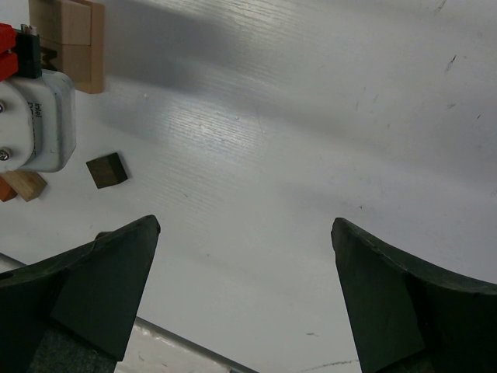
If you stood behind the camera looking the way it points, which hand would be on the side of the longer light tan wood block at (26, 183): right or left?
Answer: Left
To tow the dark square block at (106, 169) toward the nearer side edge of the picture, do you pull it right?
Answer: No
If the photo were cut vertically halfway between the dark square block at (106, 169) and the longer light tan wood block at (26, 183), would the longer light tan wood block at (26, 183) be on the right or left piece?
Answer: Left
